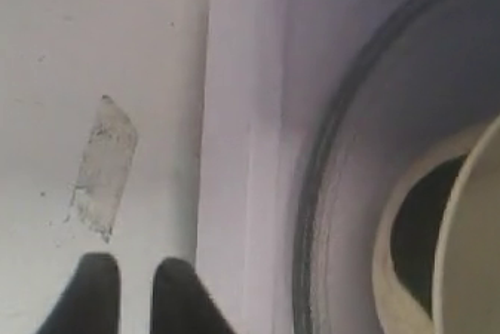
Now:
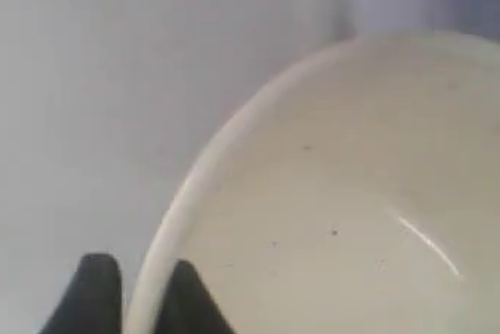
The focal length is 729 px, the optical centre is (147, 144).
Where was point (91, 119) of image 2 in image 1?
out of view
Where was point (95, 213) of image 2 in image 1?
out of view
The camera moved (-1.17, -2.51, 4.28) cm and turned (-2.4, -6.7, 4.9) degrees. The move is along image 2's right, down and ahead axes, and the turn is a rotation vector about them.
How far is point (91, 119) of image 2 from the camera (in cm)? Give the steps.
Match in image 1: out of view, so can't triangulate
Estimated depth ≈ 21.0 cm
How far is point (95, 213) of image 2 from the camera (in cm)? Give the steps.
Match in image 1: out of view, so can't triangulate
Estimated depth ≈ 20.7 cm
